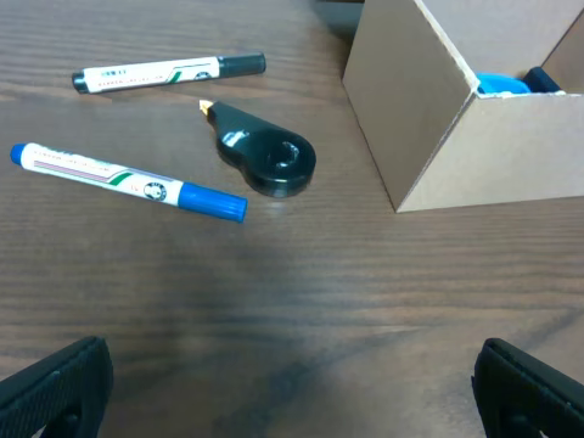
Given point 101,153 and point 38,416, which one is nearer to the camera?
point 38,416

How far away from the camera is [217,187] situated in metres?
0.249

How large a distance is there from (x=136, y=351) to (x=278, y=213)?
110 millimetres

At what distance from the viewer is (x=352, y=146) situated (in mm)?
290

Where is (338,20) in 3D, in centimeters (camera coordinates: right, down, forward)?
(4.6, -19.4, 38.5)

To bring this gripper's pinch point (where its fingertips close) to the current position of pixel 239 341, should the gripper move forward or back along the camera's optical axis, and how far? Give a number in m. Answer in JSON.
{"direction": "forward", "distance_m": 0.105}

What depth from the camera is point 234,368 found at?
19.2 centimetres

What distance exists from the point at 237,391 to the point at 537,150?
0.210 meters

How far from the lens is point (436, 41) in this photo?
0.663 feet

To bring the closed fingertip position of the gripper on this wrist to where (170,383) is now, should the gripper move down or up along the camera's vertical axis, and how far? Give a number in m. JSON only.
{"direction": "down", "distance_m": 0.044}

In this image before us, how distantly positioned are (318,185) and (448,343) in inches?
4.85

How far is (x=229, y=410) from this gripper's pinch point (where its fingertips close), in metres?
0.106

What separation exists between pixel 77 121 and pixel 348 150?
18.7 cm

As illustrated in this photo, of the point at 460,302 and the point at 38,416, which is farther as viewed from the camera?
the point at 460,302

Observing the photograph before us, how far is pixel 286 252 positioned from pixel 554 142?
0.164m

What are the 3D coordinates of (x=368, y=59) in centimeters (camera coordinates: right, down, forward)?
(5.4, -11.4, 28.1)

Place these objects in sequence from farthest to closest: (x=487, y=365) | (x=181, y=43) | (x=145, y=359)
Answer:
(x=181, y=43), (x=145, y=359), (x=487, y=365)

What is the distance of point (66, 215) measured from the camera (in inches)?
8.79

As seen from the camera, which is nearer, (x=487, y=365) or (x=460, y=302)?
(x=487, y=365)

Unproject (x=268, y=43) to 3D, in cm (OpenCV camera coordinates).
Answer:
(-2.1, -15.4, 34.5)

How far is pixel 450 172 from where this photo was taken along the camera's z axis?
22.9 centimetres

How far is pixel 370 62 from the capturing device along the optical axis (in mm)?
277

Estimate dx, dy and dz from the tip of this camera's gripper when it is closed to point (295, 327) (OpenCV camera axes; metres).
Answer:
(0.003, 0.023, 0.113)

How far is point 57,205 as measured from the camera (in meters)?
0.226

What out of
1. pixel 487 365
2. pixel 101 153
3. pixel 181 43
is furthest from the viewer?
pixel 181 43

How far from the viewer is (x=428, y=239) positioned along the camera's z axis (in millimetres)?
253

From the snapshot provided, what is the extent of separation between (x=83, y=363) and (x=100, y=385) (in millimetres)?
11
